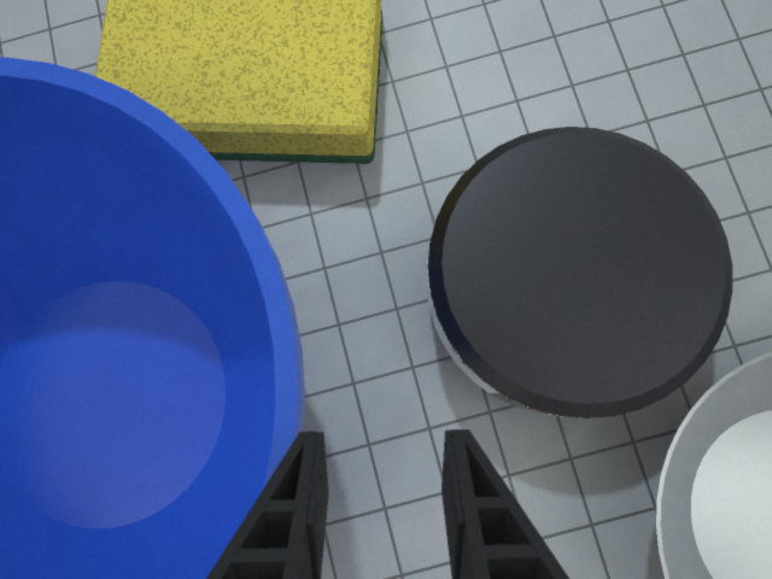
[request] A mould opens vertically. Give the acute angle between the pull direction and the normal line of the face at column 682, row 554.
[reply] 48°
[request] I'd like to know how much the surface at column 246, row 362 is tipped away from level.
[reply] 52°
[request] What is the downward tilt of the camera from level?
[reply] 79°
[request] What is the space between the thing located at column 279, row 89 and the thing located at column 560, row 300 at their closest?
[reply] 3 cm
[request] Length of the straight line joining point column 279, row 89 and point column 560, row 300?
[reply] 11 cm
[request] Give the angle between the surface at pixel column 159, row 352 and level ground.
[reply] 0°
